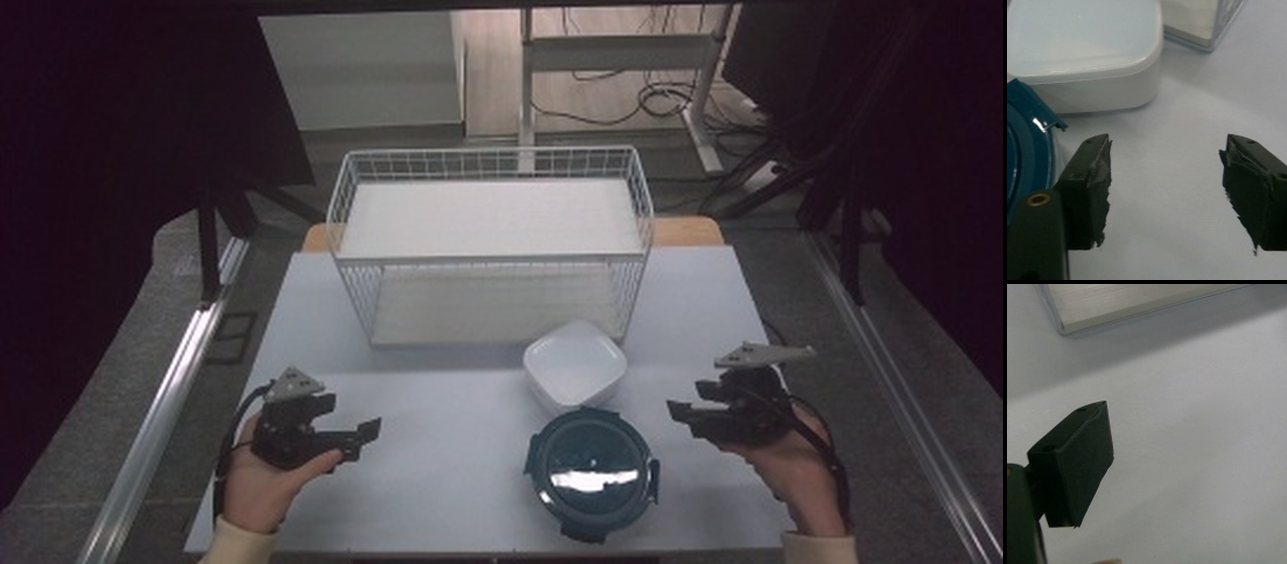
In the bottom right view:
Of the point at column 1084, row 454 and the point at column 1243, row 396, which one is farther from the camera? The point at column 1243, row 396
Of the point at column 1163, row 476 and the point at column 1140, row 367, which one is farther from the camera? The point at column 1140, row 367
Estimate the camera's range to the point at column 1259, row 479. 17.9 centimeters
